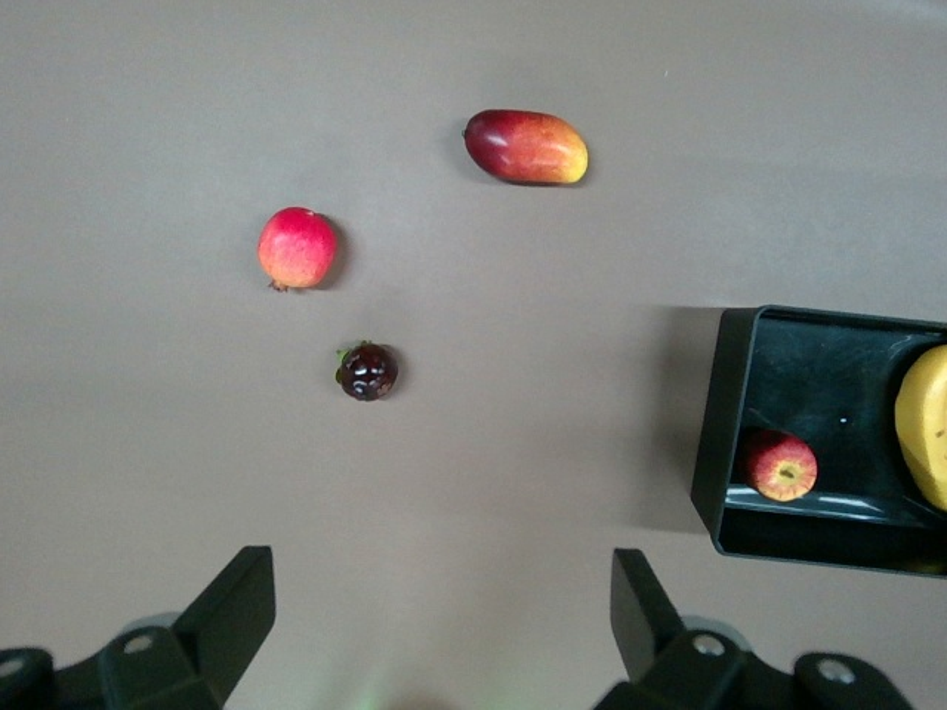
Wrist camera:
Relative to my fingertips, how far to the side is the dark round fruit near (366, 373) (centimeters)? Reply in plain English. The arm's lateral step to align the jaws with the dark round fruit near (366, 373) is 10.5cm left.
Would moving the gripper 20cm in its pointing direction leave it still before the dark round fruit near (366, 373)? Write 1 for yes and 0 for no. 1
